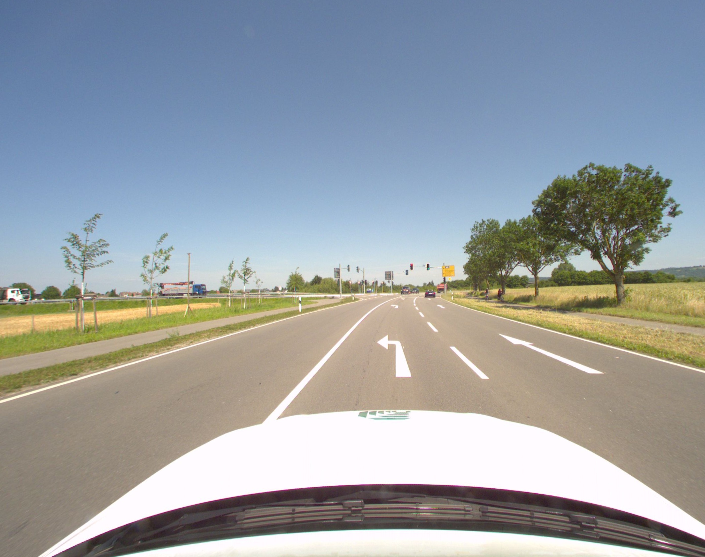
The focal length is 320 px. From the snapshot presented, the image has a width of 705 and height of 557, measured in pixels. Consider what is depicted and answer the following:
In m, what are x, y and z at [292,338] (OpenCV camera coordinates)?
(-1.83, 1.89, 10.28)

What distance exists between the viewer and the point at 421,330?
11418mm

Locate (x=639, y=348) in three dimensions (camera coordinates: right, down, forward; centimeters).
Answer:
(702, 168, 723)

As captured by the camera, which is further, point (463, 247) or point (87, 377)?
point (463, 247)

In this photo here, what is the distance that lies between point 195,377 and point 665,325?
665 inches

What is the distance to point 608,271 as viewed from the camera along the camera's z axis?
19874 mm

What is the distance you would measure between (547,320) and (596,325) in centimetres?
184

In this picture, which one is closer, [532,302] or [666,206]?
[666,206]

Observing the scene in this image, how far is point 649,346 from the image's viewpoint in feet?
23.5

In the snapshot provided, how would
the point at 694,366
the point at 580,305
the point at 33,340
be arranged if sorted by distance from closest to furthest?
the point at 694,366, the point at 33,340, the point at 580,305

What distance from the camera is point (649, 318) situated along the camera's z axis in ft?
47.0

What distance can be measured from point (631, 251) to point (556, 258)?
47.6ft

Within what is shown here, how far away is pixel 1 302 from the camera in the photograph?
70451 mm

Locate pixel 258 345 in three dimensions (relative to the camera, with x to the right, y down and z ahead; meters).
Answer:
(-2.55, 1.83, 9.10)

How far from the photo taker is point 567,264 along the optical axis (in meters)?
30.6

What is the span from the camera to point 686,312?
579 inches

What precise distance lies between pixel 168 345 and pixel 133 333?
731 centimetres

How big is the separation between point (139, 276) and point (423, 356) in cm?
2561

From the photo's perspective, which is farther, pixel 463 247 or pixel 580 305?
pixel 463 247

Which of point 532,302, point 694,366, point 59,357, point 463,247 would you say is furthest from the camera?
point 463,247

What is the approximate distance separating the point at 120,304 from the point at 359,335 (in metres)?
72.9

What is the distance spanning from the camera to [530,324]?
12.7m

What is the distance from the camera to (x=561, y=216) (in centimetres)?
2069
